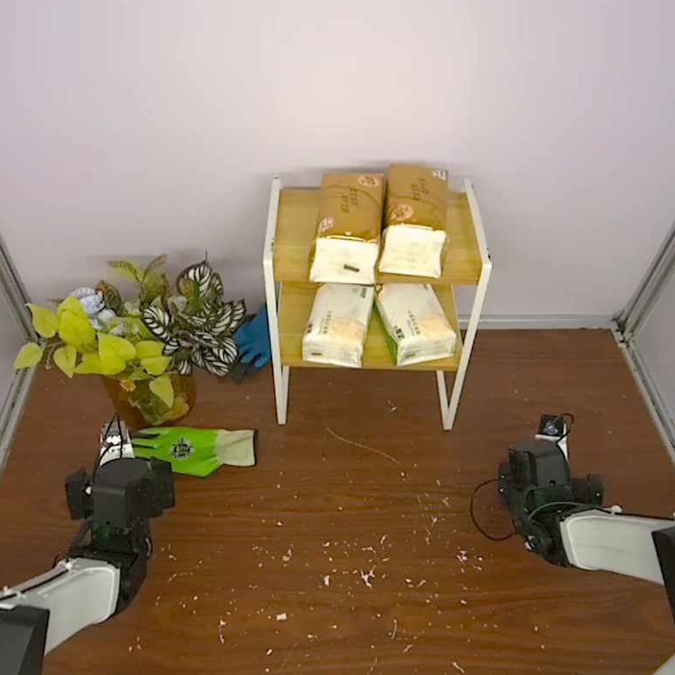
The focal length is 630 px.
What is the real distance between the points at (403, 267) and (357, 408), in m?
0.354
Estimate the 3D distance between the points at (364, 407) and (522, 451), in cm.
36.5
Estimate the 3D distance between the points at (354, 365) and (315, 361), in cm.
5.9
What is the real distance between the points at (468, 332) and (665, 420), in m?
0.521
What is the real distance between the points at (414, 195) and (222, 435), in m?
0.502
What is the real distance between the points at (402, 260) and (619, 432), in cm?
56.3
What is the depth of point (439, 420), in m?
1.091
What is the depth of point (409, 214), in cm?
77.4
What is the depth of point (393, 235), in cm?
77.6
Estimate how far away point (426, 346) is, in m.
0.915
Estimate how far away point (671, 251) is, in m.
1.096
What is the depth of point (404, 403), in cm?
111.8
